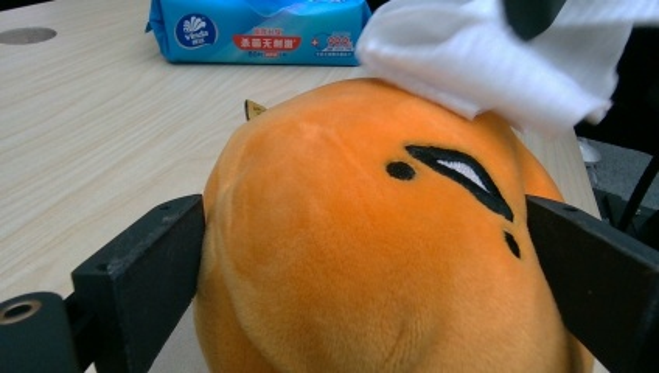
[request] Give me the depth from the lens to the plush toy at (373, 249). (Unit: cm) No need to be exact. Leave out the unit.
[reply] 7
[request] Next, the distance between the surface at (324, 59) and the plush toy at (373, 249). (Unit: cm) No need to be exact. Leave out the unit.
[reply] 29
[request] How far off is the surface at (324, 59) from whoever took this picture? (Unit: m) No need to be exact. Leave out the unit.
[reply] 0.33
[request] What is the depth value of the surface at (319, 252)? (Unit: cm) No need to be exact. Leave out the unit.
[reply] 7
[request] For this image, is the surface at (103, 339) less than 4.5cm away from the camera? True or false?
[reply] False
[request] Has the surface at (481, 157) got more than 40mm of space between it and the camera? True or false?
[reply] True
